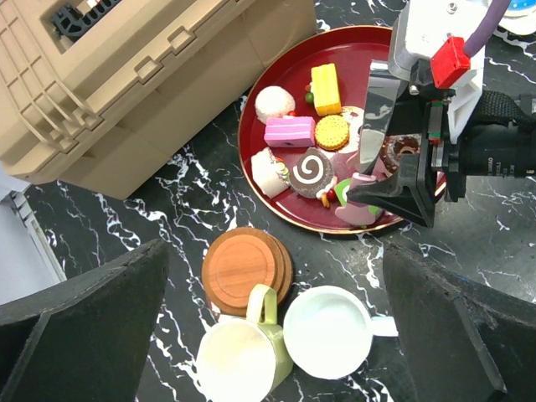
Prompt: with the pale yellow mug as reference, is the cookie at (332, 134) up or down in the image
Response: up

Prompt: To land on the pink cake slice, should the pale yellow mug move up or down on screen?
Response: up

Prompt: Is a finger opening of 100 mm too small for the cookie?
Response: no

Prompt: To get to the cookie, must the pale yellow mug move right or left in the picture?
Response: right

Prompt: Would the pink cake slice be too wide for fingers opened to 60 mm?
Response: no

